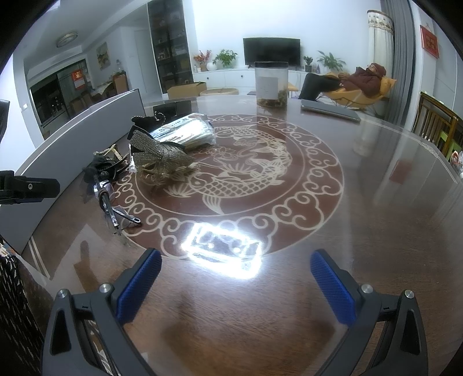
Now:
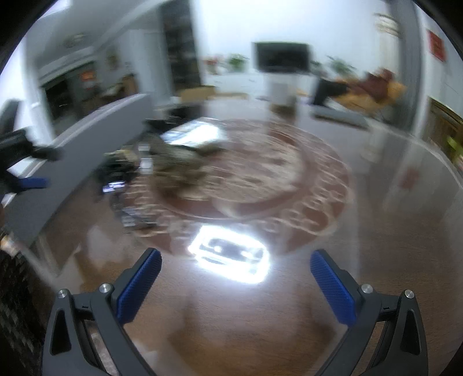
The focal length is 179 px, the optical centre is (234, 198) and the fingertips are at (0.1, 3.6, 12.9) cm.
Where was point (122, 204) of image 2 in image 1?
[111, 203]
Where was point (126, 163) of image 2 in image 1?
[115, 162]
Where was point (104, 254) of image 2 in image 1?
[96, 254]
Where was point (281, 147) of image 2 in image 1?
[270, 141]
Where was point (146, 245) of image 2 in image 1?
[138, 245]
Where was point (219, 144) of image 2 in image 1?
[207, 139]
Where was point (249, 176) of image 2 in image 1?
[238, 172]
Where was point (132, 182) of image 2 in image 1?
[122, 180]
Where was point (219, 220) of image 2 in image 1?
[208, 217]
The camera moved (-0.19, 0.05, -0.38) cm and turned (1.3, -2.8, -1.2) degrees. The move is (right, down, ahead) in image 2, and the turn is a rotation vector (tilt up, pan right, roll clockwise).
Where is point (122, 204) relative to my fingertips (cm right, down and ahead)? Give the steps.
Same point in image 1: (111, 203)
Lens distortion: too large to triangulate
Estimated depth ≈ 22.2 cm
Right of the camera ≈ -16.3 cm
Down from the camera ≈ 0.9 cm
Offset = (right, down, depth) - fingertips = (-16.3, 0.9, 22.2) - (0.1, 3.6, 12.9) = (-16.4, -2.7, 9.3) cm
If I closed now, would that point be between the fingertips? no
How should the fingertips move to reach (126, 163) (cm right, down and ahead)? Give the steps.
Same point in image 1: (115, 162)
Lens distortion: too large to triangulate
Estimated depth ≈ 26.4 cm
Right of the camera ≈ -18.7 cm
Down from the camera ≈ -6.0 cm
Offset = (right, down, depth) - fingertips = (-18.7, -6.0, 26.4) - (0.1, 3.6, 12.9) = (-18.8, -9.6, 13.5) cm
If I closed now, would that point be between the fingertips? no
